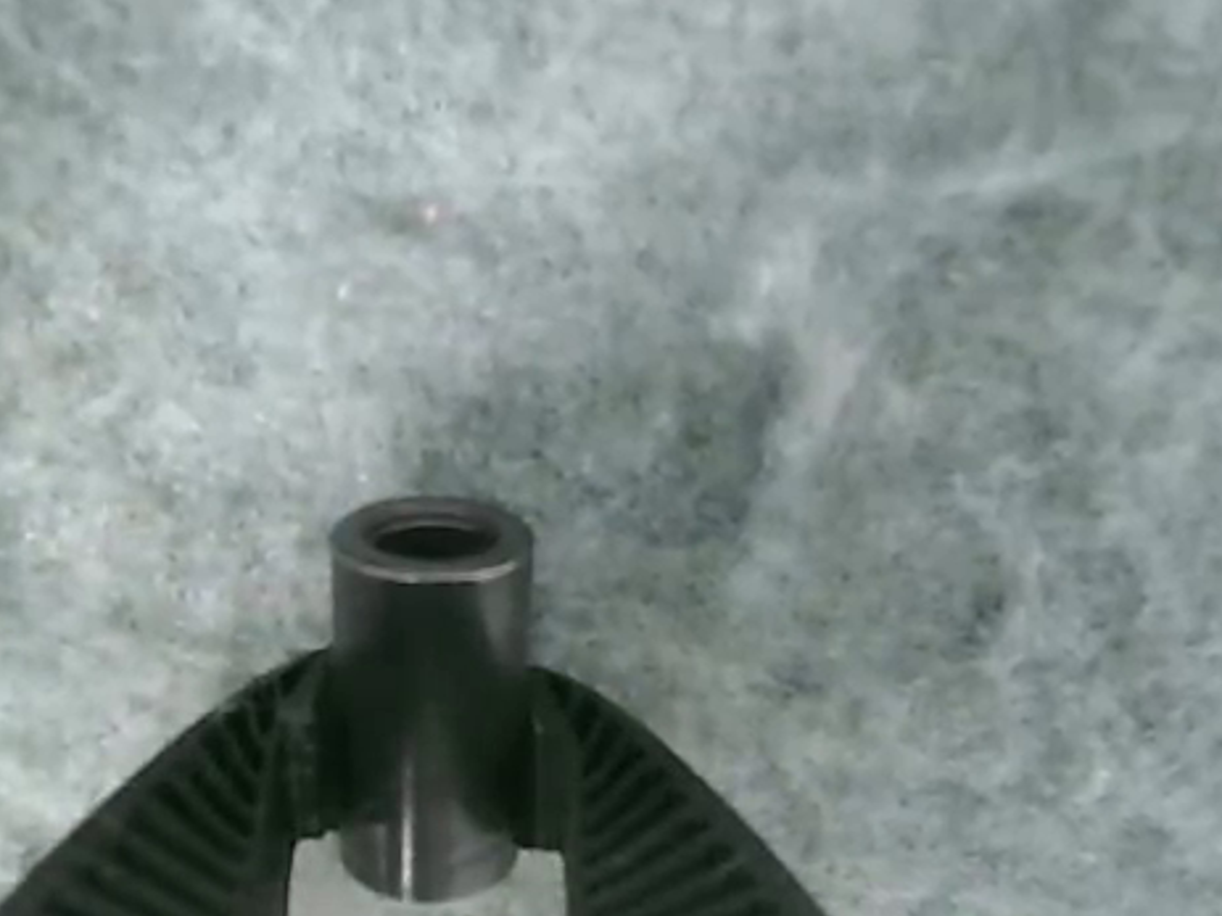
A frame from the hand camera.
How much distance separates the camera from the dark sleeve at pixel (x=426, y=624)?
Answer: The dark sleeve at pixel (x=426, y=624) sits about 10.7 centimetres away.
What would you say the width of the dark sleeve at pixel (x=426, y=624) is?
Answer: 1.9 centimetres wide.
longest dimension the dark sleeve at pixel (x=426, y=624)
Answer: It's about 4.0 centimetres long.
